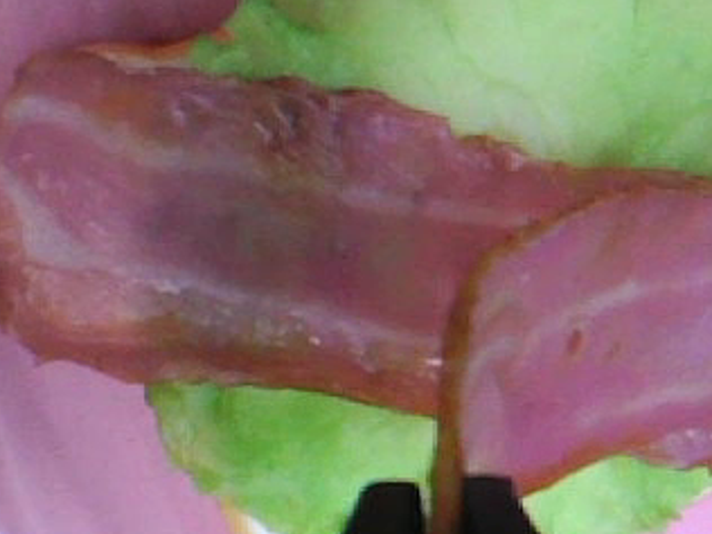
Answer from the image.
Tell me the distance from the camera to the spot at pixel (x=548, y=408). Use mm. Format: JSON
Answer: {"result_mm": 159}
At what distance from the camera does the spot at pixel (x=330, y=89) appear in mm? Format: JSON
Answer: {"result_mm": 157}
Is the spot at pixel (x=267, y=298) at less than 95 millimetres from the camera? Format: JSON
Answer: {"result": false}
